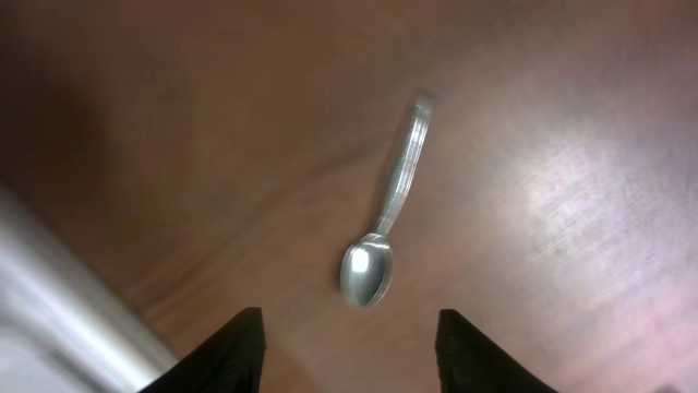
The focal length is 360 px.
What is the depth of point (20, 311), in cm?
22.3
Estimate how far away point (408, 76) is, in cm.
19.7
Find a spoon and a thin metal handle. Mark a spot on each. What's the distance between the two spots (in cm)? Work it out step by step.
Spoon: pixel (366, 262), depth ≈ 22.7 cm
Thin metal handle: pixel (404, 174), depth ≈ 21.2 cm
Offset in the image plane ≈ 6.0 cm
Depth offset = 22.7 - 21.2 = 1.5 cm
Total distance = √(offset in the image plane² + depth offset²) = √(6.0² + 1.5²) = 6.2 cm
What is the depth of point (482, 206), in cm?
22.2
